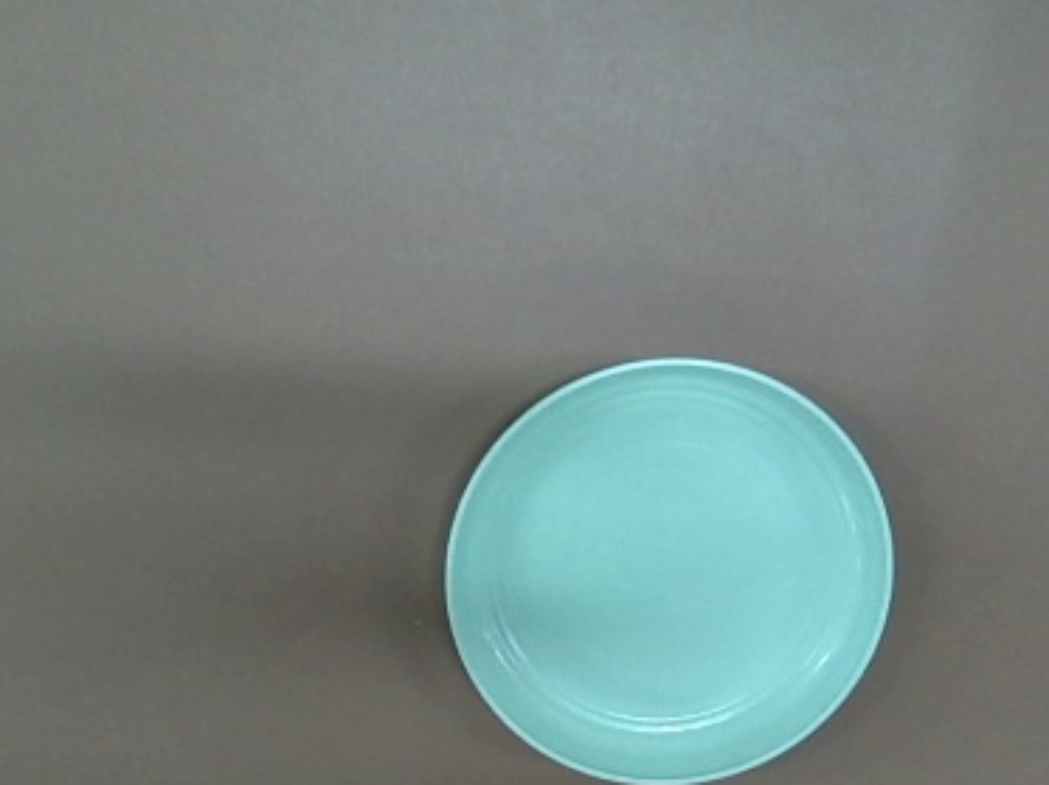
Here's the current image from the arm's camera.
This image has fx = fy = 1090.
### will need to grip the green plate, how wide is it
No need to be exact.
196 millimeters

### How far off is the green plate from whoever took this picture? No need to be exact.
499 millimeters

